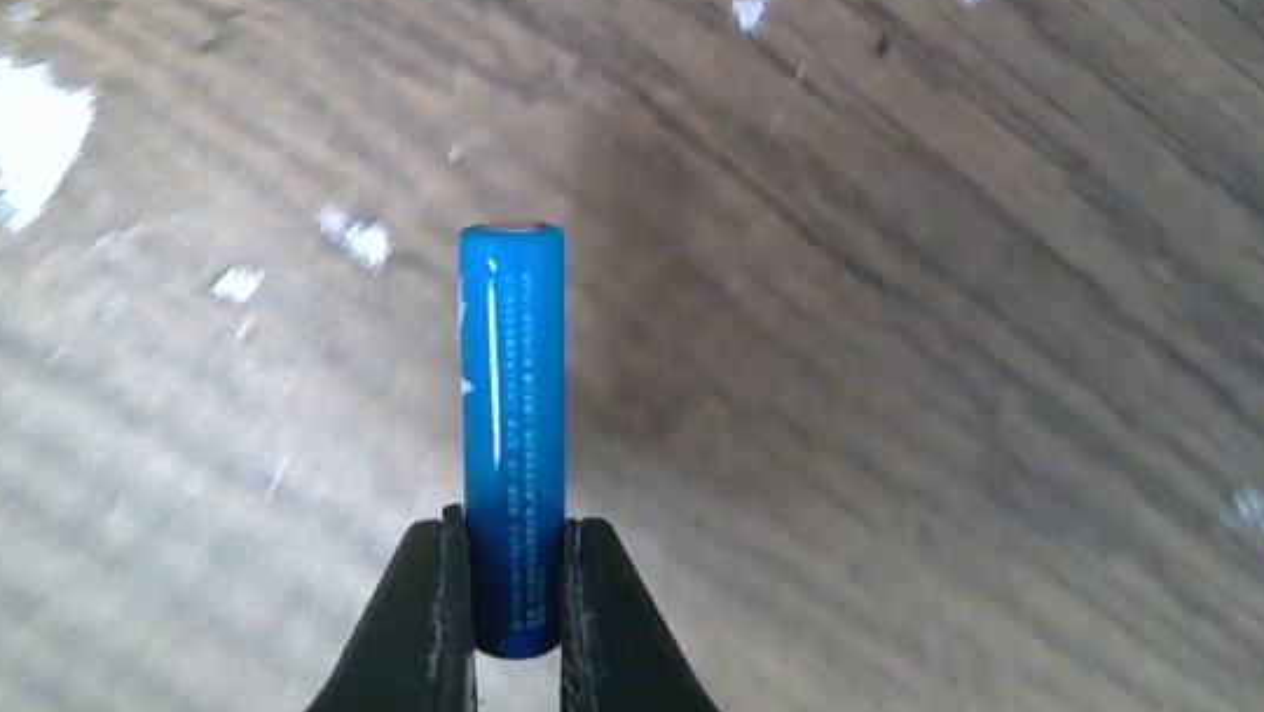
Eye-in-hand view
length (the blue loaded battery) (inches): 1.7
